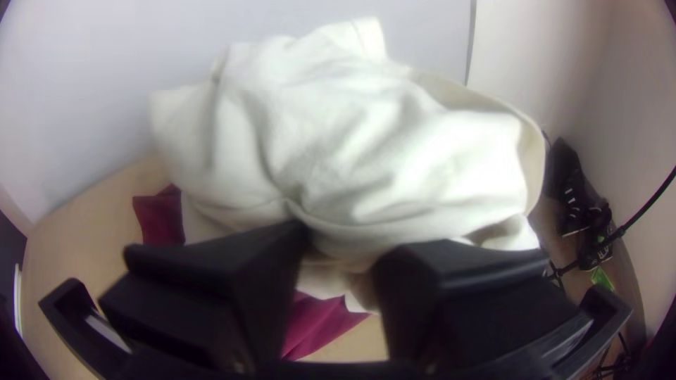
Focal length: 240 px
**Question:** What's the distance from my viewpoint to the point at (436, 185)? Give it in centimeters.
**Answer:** 7.9 cm

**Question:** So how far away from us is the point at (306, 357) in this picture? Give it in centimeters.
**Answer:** 11.0 cm

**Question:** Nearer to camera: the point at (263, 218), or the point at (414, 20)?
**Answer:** The point at (263, 218)

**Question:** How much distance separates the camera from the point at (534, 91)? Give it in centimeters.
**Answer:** 56.9 cm

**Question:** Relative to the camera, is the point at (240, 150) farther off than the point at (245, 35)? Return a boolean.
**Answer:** False

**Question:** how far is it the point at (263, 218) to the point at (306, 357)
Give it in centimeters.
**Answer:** 9.9 cm

